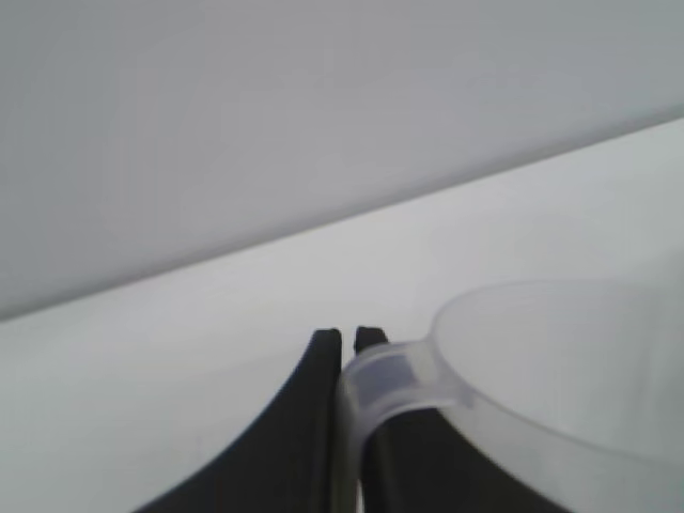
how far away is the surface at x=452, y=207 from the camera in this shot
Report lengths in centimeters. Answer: About 31.5 centimeters.
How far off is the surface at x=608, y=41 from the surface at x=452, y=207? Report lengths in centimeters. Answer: Best guess: 12.9 centimeters.
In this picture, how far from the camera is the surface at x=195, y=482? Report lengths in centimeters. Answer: Maybe 6.7 centimeters.
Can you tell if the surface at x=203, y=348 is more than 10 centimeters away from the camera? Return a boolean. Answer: true
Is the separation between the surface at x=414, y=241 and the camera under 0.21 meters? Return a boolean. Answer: false
